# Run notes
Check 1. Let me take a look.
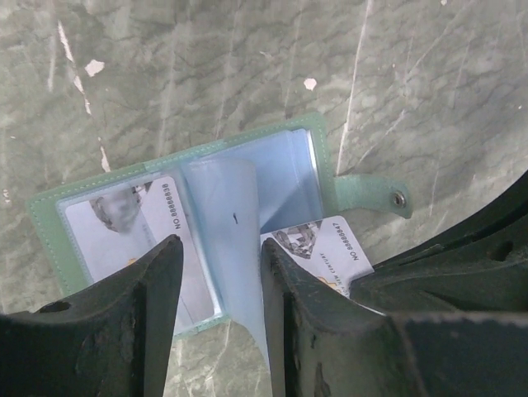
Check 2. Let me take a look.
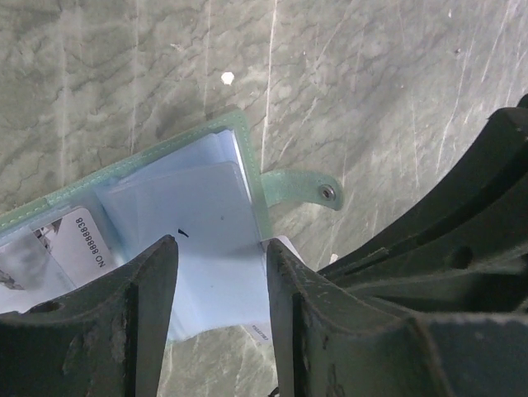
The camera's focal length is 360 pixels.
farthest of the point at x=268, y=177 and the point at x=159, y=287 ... the point at x=268, y=177
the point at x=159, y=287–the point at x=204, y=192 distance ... 2.3 inches
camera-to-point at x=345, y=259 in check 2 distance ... 6.6 inches
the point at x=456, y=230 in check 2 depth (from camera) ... 5.3 inches
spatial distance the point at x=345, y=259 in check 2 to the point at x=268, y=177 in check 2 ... 2.7 inches
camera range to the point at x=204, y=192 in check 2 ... 6.5 inches
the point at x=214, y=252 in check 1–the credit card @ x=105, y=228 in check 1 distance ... 2.3 inches
